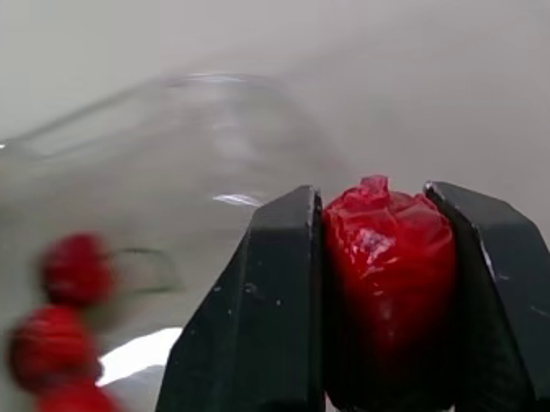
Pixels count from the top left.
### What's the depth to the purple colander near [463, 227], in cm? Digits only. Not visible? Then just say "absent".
absent

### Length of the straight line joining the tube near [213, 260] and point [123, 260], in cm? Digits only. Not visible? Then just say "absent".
absent

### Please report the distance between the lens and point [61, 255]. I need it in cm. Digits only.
26.4

